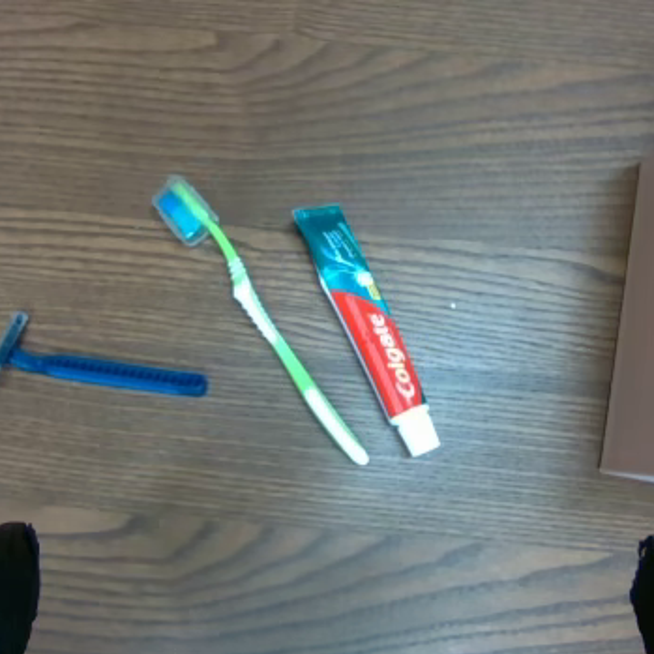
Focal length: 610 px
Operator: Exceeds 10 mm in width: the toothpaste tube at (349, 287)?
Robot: yes
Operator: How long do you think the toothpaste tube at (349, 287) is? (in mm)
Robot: I'd put the toothpaste tube at (349, 287) at 144 mm.
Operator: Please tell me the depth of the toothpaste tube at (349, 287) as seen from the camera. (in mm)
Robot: Roughly 321 mm from the viewpoint.
